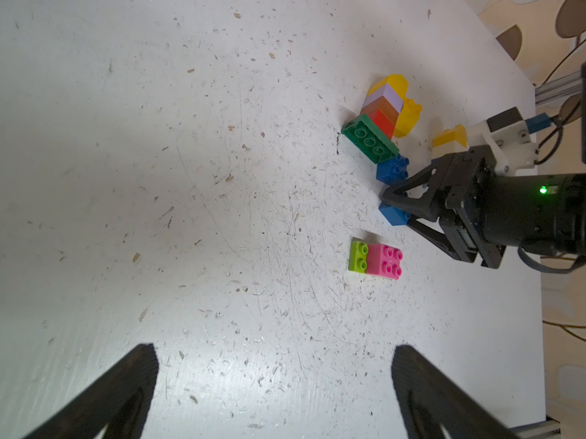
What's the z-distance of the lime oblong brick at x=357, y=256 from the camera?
28.0 cm.
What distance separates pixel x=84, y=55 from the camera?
16.3 cm.
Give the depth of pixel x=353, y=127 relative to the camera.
28.5 cm.
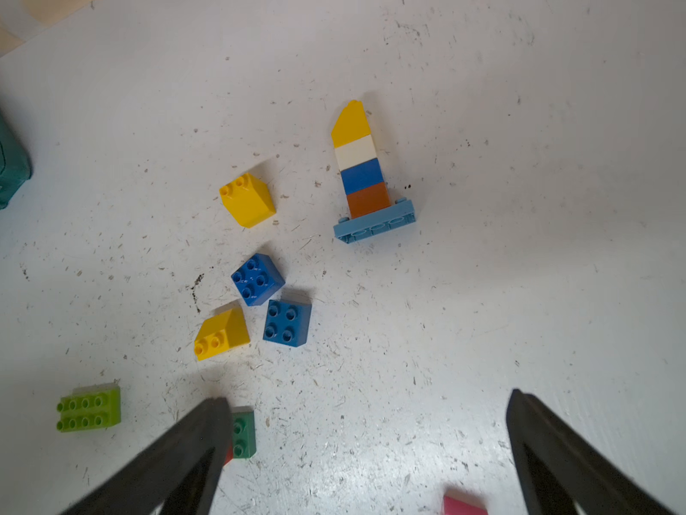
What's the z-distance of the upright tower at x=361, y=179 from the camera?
22.7 cm.
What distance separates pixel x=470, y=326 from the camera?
22.3 cm.
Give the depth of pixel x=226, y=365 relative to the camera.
28.1 cm.
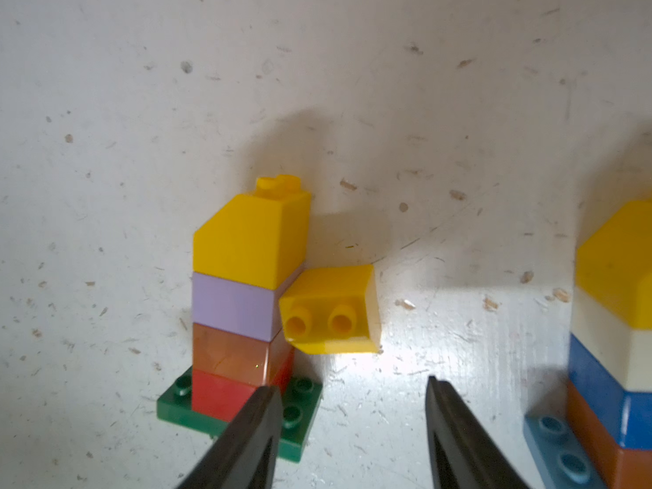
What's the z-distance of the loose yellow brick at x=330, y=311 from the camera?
10.3 cm.
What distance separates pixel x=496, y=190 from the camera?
11.1 cm.
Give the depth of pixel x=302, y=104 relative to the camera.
12.0 cm.
